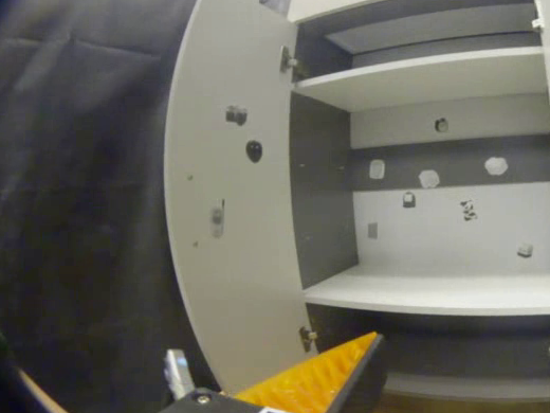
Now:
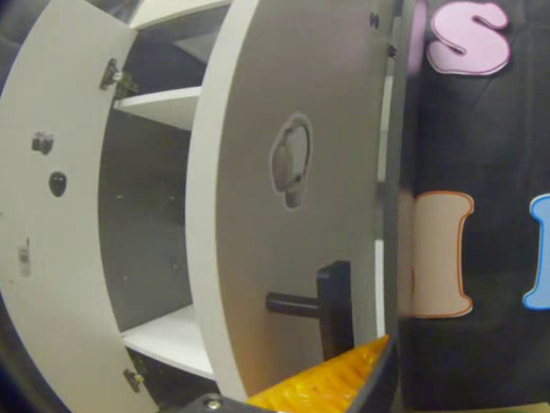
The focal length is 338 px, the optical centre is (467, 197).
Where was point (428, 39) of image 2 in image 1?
hidden
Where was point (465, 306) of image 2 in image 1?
out of view
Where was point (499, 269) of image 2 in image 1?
out of view
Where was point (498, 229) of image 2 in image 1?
out of view
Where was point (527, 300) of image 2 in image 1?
out of view
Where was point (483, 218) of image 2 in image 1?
out of view
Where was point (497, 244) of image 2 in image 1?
out of view
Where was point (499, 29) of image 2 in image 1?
out of view
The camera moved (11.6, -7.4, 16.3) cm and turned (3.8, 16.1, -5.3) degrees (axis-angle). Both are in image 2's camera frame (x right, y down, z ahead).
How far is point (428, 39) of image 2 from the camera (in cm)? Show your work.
Same point in image 1: hidden, so can't triangulate
Estimated depth ≈ 71.0 cm
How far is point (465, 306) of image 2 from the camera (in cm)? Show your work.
Same point in image 1: out of view, so can't triangulate
Estimated depth ≈ 73.5 cm
